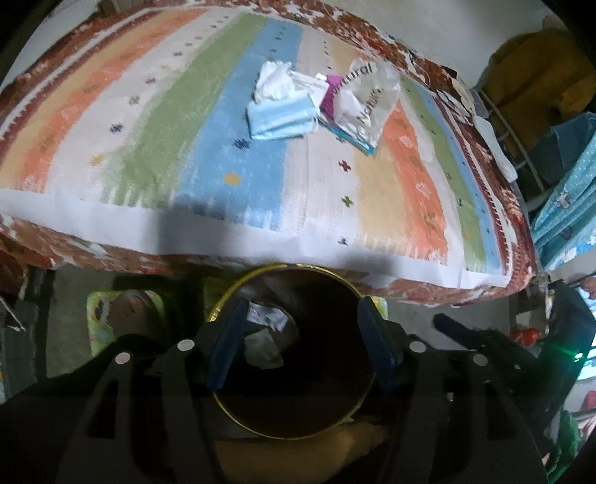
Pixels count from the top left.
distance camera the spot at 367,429 28.3 centimeters
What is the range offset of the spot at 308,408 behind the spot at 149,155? 8.1 centimeters
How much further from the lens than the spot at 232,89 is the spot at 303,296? 13.2 centimeters
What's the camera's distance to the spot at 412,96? 60.5 centimeters
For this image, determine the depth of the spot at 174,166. 21.9 centimeters
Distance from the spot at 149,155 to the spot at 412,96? 80.7 centimeters
